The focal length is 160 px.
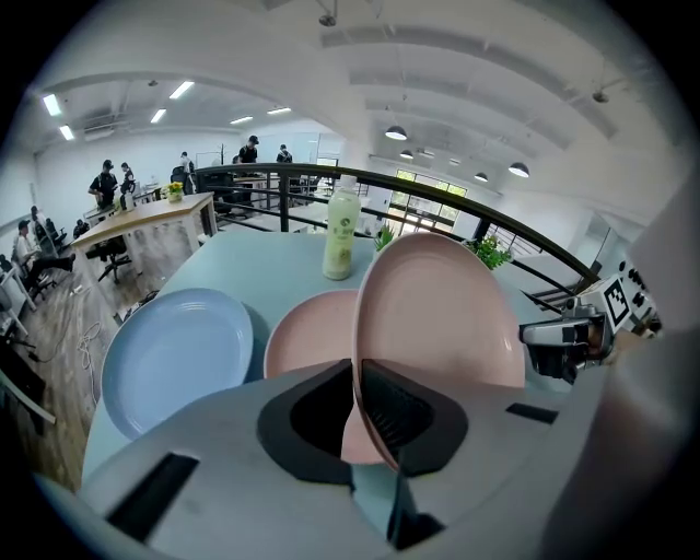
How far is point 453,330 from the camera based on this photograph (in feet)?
0.496

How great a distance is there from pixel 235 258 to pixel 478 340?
1.679 ft

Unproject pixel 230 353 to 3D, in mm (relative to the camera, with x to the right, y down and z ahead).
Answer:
(-164, 99, 179)

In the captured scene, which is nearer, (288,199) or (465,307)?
(465,307)

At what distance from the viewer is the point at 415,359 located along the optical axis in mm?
131

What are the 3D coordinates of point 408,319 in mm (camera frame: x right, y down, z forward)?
(49, 36, 140)

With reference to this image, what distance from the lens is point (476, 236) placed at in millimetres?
851

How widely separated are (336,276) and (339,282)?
17 millimetres

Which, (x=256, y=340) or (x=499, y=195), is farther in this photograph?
(x=499, y=195)

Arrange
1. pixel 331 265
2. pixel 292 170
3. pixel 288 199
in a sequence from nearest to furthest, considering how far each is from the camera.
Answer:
1. pixel 331 265
2. pixel 292 170
3. pixel 288 199

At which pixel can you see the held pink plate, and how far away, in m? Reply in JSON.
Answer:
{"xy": [439, 329], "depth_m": 0.147}

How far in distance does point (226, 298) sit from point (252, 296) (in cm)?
5.9

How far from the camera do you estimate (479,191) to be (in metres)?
5.070

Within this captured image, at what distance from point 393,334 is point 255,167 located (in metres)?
1.635

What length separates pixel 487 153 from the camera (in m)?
3.634

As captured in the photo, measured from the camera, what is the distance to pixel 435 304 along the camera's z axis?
0.154 metres

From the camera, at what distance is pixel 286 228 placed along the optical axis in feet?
4.322

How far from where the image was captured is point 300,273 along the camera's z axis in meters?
0.370
